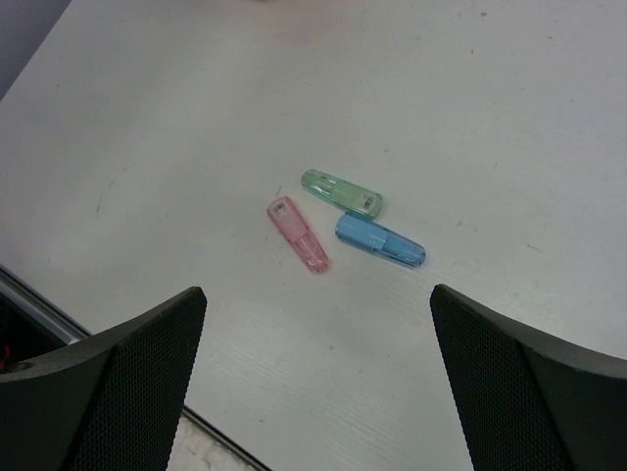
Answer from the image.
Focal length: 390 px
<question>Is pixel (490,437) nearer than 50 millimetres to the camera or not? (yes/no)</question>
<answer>No.</answer>
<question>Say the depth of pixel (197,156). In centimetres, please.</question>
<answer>Somewhere near 43.4 centimetres.</answer>
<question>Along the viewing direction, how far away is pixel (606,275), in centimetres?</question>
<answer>I'd estimate 30.8 centimetres.</answer>
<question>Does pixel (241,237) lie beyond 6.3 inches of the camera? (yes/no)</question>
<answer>Yes.</answer>
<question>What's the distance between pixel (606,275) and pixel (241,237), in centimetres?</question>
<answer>I get 32.5 centimetres.</answer>
